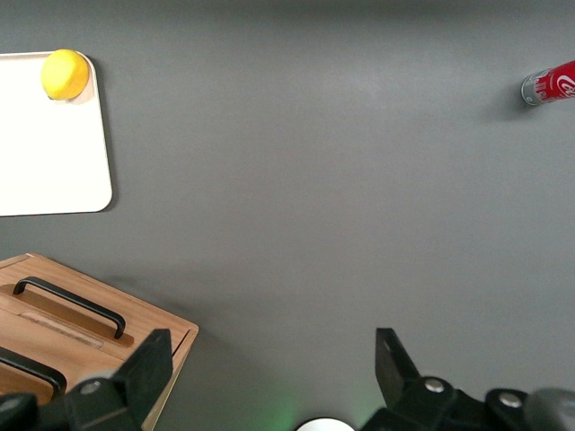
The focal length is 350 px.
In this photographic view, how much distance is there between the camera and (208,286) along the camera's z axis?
625mm

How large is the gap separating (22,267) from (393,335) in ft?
2.026

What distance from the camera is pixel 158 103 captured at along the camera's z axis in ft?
1.895

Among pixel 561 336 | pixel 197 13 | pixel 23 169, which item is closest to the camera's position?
pixel 197 13

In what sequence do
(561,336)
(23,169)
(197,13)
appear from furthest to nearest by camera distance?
(561,336) > (23,169) > (197,13)

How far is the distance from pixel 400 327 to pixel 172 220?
0.456 metres

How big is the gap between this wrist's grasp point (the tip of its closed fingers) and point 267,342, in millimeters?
522

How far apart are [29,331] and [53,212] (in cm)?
26.7

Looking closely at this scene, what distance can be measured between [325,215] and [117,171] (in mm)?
369

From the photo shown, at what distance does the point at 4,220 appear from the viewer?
60.8cm

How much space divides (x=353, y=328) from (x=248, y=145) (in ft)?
1.248

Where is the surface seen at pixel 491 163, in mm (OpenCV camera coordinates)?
(347, -91, 595)

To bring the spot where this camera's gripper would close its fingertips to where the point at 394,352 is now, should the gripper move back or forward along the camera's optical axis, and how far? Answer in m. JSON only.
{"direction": "back", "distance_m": 0.040}

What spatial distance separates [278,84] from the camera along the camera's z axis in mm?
572

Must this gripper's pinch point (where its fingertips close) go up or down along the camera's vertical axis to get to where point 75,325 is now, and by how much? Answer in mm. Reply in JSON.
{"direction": "down", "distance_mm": 92}

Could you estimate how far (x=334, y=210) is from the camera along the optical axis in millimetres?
605

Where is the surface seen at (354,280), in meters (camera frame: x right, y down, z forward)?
(0.113, 0.117, 0.625)

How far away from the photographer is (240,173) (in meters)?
0.595

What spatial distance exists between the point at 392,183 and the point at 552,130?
288mm

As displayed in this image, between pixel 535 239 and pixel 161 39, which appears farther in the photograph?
pixel 535 239

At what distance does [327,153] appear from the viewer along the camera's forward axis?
0.590 m

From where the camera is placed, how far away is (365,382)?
25.89 inches

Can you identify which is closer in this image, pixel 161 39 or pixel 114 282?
pixel 161 39

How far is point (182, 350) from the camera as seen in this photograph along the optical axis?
524 mm

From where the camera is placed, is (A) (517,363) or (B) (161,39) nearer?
(B) (161,39)

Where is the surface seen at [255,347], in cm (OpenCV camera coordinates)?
(-6.7, 24.5, 64.4)

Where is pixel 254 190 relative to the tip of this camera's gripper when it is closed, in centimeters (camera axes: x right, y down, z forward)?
(-5.4, -9.7, 44.4)
